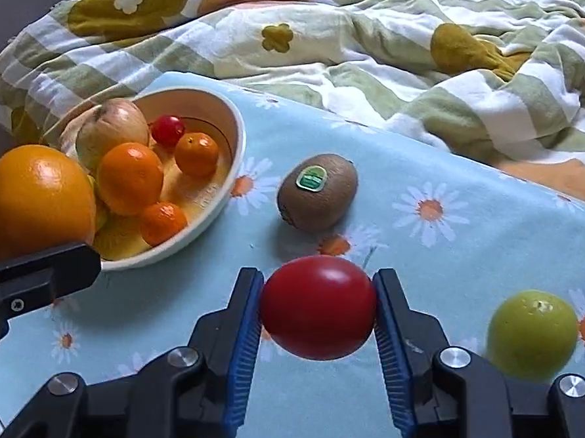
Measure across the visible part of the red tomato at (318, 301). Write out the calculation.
Actual size ≈ 3.1 cm
Edge pixels: (315, 360), (321, 254)
Size in pixels = √((321 - 315)² + (360 - 254)²) = 106 px
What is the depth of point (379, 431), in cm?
19.9
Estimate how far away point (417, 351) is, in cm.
8.3
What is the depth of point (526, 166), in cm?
49.5
